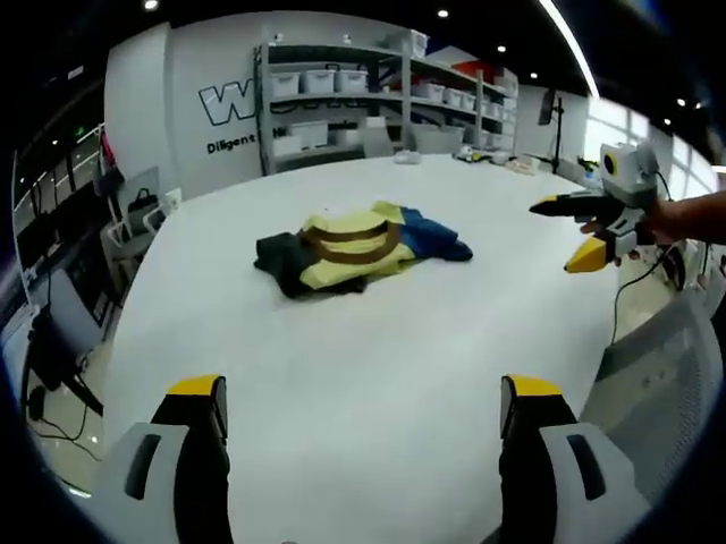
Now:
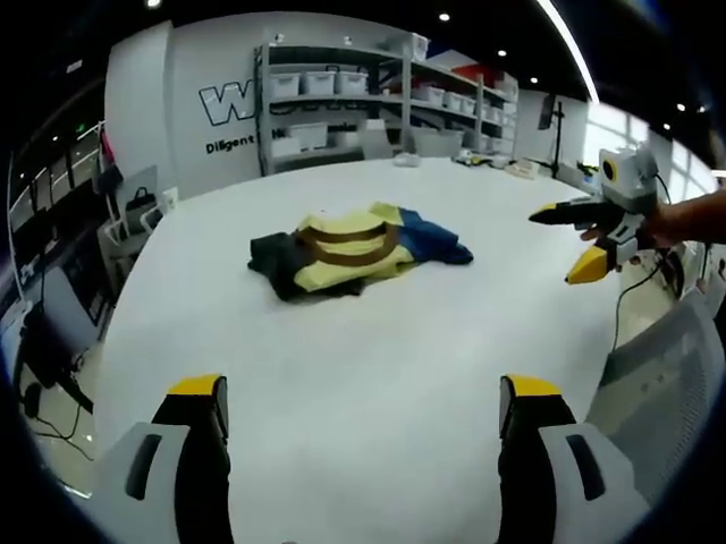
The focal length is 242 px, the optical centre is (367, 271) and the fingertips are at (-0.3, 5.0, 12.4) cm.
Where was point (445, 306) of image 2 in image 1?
[445, 302]
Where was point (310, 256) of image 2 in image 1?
[315, 255]
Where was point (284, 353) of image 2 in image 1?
[291, 348]
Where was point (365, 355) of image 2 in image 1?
[369, 349]
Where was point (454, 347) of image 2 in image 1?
[454, 341]
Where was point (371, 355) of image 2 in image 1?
[374, 349]
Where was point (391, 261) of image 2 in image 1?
[393, 258]
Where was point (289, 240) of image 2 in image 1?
[294, 240]
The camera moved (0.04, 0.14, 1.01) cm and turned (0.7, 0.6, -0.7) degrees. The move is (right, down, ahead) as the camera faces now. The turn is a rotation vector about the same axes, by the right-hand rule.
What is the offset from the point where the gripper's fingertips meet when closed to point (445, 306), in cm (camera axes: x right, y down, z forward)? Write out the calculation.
Same point in image 1: (445, 302)
Lens distortion: small
Without the rotation = (445, 302) rotated by (-0.7, -0.6, 0.7) degrees = (442, 306)
Disparity in x = 442 − 445 = -3 px, too small to triangulate
Depth ≈ 28.0 cm
Right of the camera ≈ 9.4 cm
Down from the camera ≈ 4.2 cm
From the fingertips = (right, down, depth) − fingertips = (9.4, 4.2, 28.0) − (-0.3, 5.0, 12.4) = (9.7, -0.8, 15.6) cm
Between the fingers? no
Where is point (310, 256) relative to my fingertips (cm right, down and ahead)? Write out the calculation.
Same point in image 1: (315, 255)
Lens distortion: small
Without the rotation = (315, 255) rotated by (-0.7, -0.6, 0.7) degrees = (313, 257)
Disparity in x = 313 − 310 = 3 px, too small to triangulate
Depth ≈ 30.4 cm
Right of the camera ≈ -7.3 cm
Down from the camera ≈ -2.0 cm
From the fingertips = (right, down, depth) − fingertips = (-7.3, -2.0, 30.4) − (-0.3, 5.0, 12.4) = (-7.0, -7.0, 18.0) cm
Between the fingers? no
